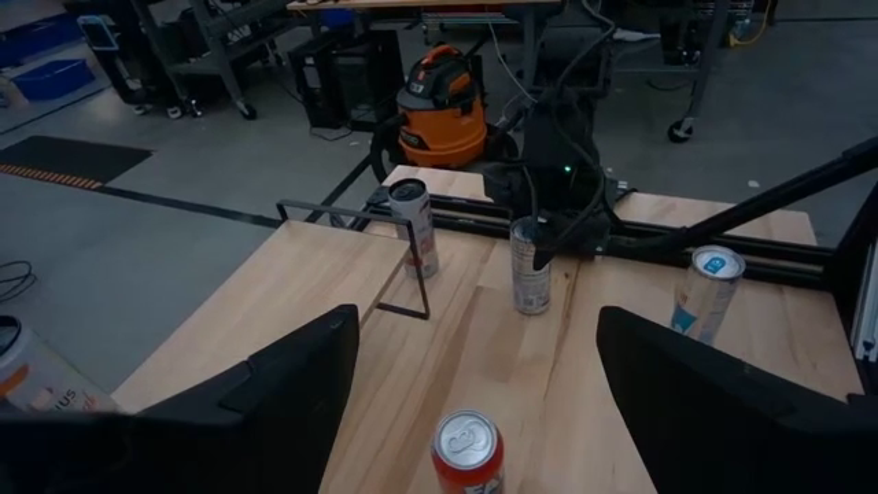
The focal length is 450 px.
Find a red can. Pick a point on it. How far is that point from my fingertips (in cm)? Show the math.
Where the fingertips would meet: pixel (483, 329), depth ~ 11.0 cm
Red can: pixel (468, 441), depth ~ 38.2 cm
Ahead = object depth - fingertip depth = 38.2 - 11.0 = 27.2 cm
Right of the fingertips ~ 1.3 cm
Down from the fingertips ~ 14.5 cm
Total distance = sqrt(ahead**2 + right**2 + down**2) = sqrt(27.2**2 + 1.3**2 + 14.5**2) = 30.9 cm
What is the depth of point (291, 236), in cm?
59.6
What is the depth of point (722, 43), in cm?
369.7
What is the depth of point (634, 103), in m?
3.037
